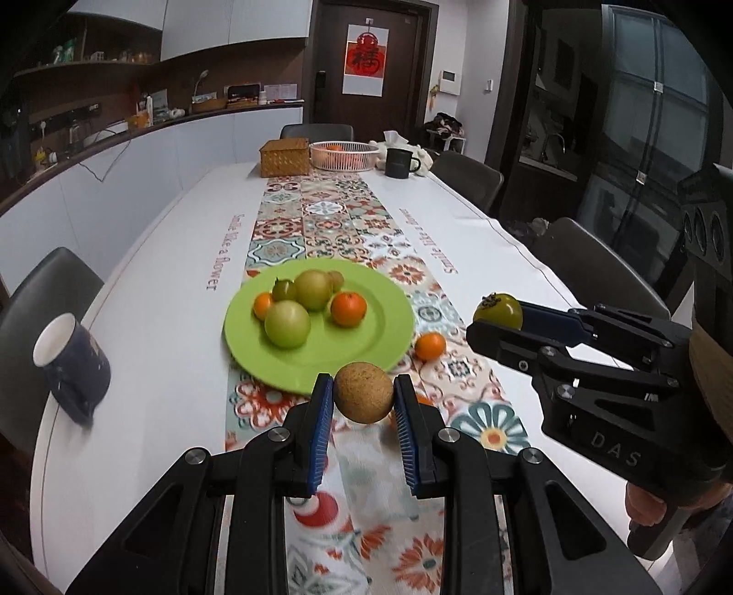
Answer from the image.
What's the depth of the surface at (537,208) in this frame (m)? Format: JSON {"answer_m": 1.95}
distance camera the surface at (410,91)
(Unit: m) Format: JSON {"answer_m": 1.82}
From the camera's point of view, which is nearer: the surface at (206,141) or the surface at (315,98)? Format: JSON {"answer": "surface at (206,141)"}
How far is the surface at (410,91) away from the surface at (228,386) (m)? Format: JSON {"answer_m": 2.54}
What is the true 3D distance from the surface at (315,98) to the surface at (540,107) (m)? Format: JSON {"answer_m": 2.07}
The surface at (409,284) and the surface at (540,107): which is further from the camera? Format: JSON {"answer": "surface at (540,107)"}
